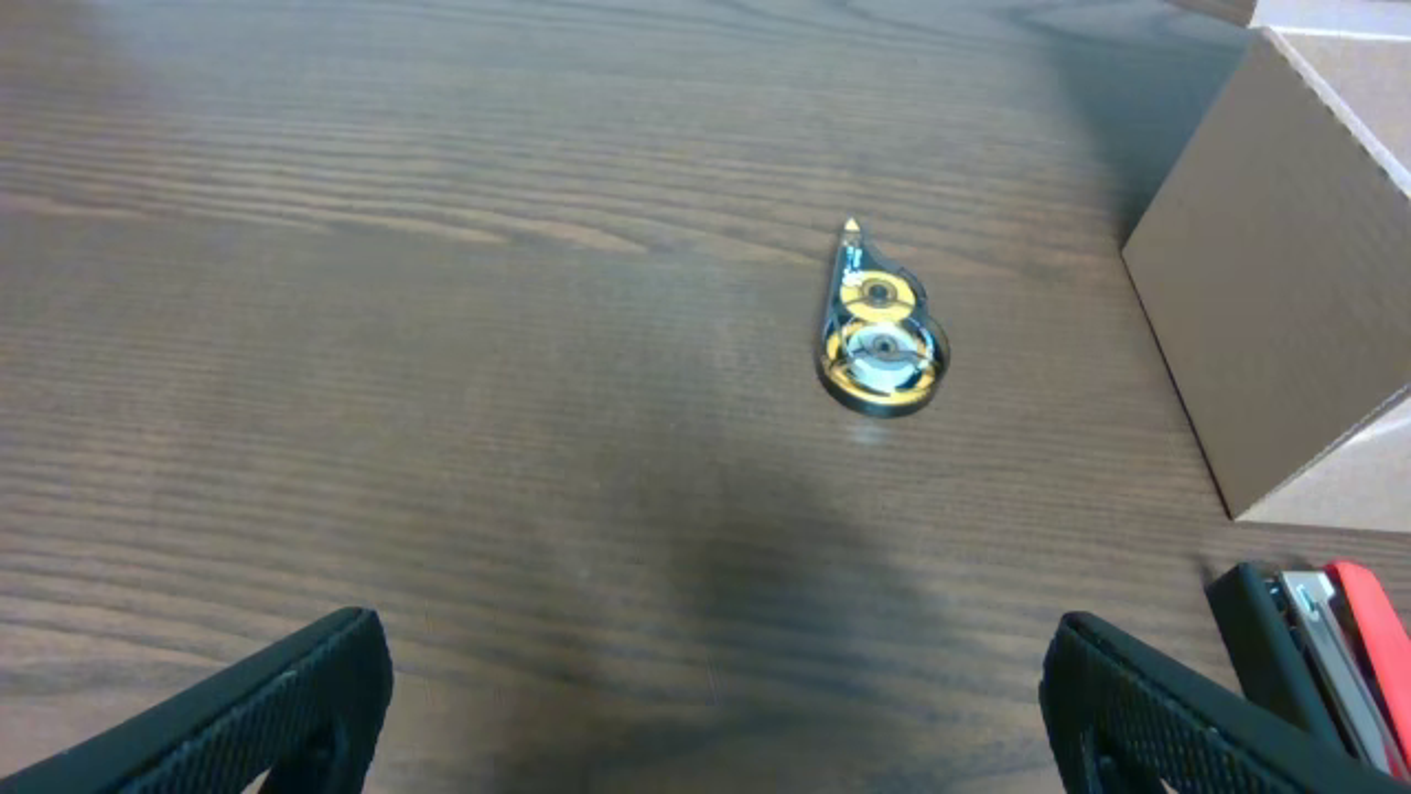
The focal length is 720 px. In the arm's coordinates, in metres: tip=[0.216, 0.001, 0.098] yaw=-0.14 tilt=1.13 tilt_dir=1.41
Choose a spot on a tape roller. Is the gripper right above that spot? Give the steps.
Tape roller: at (885, 349)
Going straight down, the gripper lands: below the picture
Offset right in the picture ≈ 0.067 m
Offset up in the picture ≈ 0.142 m
Picture right, in the arm's axes = (cos(yaw), sin(yaw)) = (cos(-0.14), sin(-0.14)) = (0.990, -0.140)
Picture up, in the arm's axes = (-sin(yaw), cos(yaw)) = (0.140, 0.990)
Move = offset right * picture right + offset up * picture up = 0.067 * (0.990, -0.140) + 0.142 * (0.140, 0.990) = (0.086, 0.131) m
New position = tip + move = (0.216, 0.001) + (0.086, 0.131) = (0.302, 0.132) m
Length of the move = sqrt(0.086^2 + 0.131^2) = 0.157 m
Lined up (within 0.02 m)? 0.157 >= 0.02, so no
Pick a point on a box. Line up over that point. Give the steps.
Box: at (1266, 254)
Going straight down, the gripper lands: below the picture
Offset right in the picture ≈ 0.181 m
Offset up in the picture ≈ 0.146 m
Picture right, in the arm's axes = (cos(yaw), sin(yaw)) = (cos(-0.14), sin(-0.14)) = (0.990, -0.140)
Picture up, in the arm's axes = (-sin(yaw), cos(yaw)) = (0.140, 0.990)
Move = offset right * picture right + offset up * picture up = 0.181 * (0.990, -0.140) + 0.146 * (0.140, 0.990) = (0.200, 0.119) m
New position = tip + move = (0.216, 0.001) + (0.200, 0.119) = (0.416, 0.120) m
Length of the move = sqrt(0.200^2 + 0.119^2) = 0.233 m
Lined up before the move (within 0.02 m)? 0.233 >= 0.02, so no
